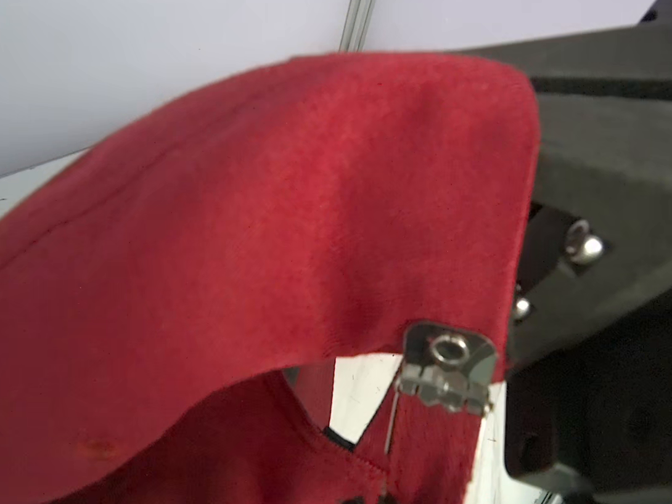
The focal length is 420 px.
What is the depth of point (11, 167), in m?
0.522
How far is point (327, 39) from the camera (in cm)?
75.7
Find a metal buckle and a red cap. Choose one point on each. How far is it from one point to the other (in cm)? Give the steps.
Metal buckle: at (447, 366), depth ≈ 6.9 cm
Red cap: at (207, 282), depth ≈ 6.4 cm
Gap in the image plane ≈ 4.0 cm
Depth gap = 6.9 − 6.4 = 0.5 cm
Straight-line distance = √(gap in the image plane² + depth gap²) = √(4.0² + 0.5²) = 4.0 cm
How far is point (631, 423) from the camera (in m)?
0.076
